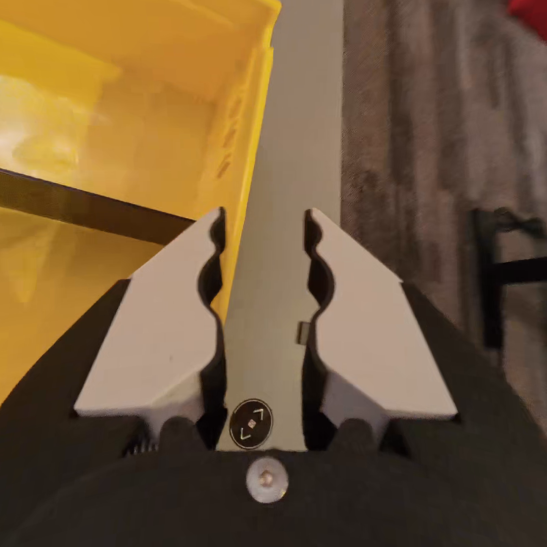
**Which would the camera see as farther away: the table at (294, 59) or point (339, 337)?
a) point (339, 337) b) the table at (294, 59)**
b

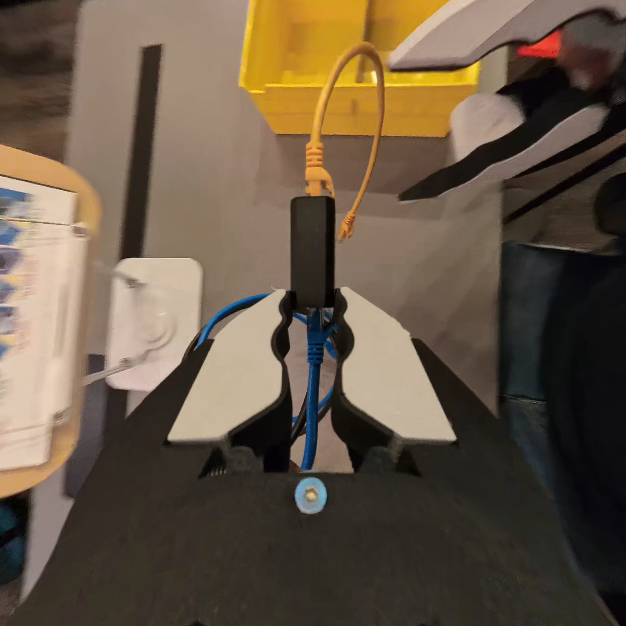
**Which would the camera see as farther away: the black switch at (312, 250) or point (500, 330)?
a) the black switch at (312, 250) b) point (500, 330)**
b

